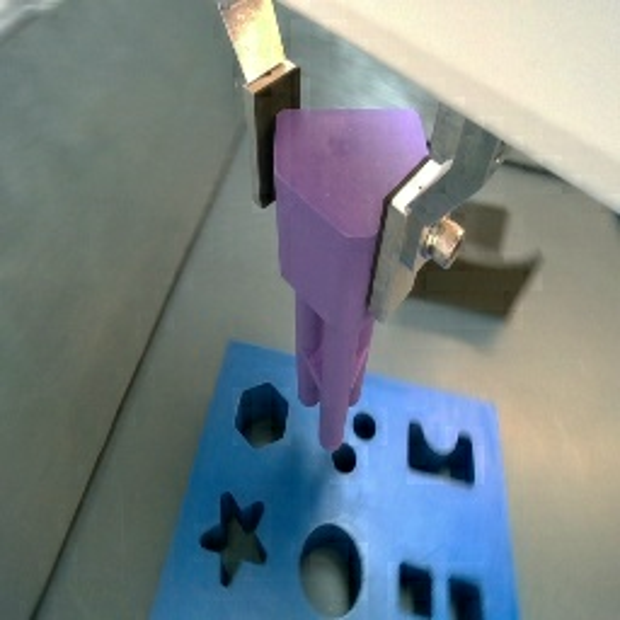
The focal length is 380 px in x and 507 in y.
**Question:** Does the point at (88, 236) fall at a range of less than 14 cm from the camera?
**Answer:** No.

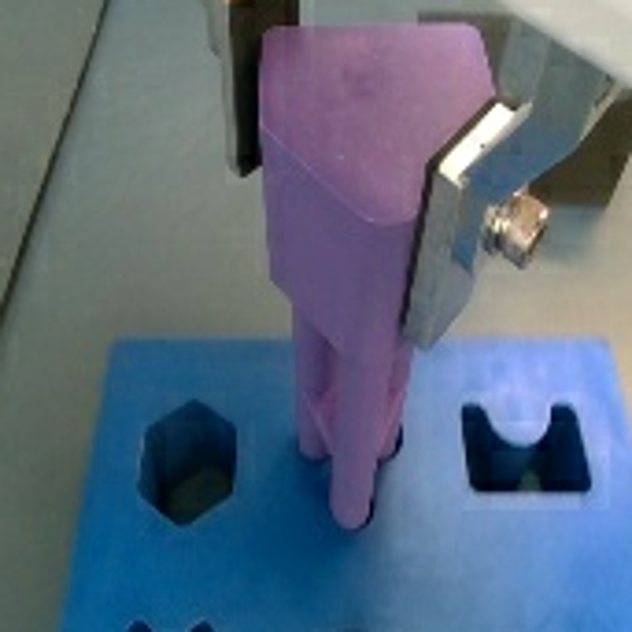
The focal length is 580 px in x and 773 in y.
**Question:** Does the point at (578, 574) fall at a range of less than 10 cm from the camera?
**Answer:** No.

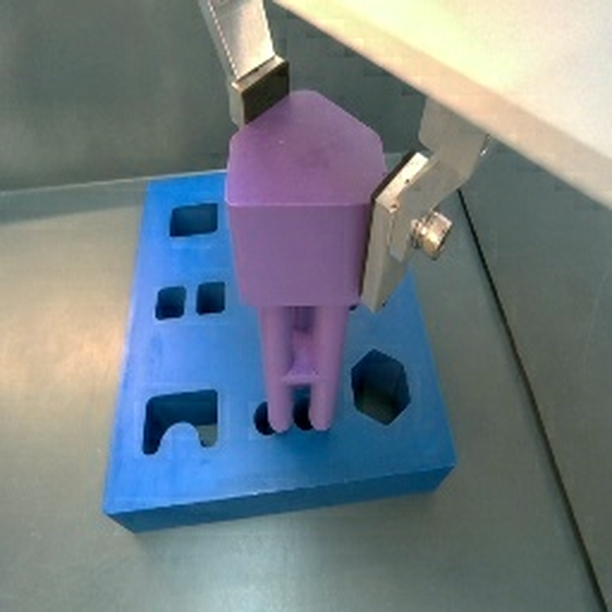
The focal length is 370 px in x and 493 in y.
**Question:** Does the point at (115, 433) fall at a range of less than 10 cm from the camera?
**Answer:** No.

